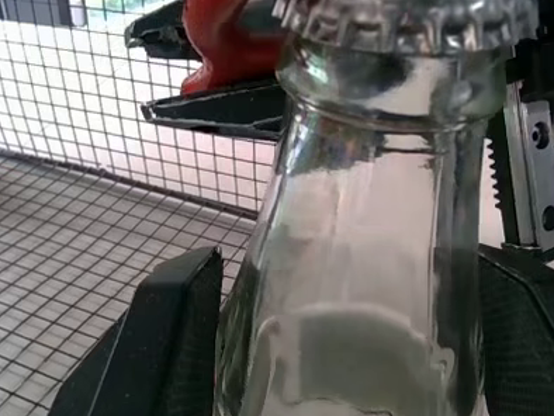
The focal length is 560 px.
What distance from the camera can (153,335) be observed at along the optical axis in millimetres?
72

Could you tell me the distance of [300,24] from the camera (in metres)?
0.067

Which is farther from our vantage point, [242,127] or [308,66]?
[242,127]

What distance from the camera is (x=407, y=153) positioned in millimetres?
76

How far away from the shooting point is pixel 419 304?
0.077 meters

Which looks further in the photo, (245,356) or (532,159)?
(532,159)

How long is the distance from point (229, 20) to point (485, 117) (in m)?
0.037

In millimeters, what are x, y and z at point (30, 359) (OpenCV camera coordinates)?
(-101, 62, 228)

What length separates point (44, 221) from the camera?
0.315 metres

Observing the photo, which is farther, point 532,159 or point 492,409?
point 532,159

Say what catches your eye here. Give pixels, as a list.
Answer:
- crimped cap (404, 7)
- glass bottle (348, 350)

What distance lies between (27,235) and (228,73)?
25.2 centimetres

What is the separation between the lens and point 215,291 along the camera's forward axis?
0.095m

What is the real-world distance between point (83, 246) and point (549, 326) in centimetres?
26.5

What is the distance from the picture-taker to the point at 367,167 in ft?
0.253

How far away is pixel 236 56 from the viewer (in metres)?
0.086

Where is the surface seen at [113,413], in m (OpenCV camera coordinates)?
(-0.018, 0.023, 0.060)
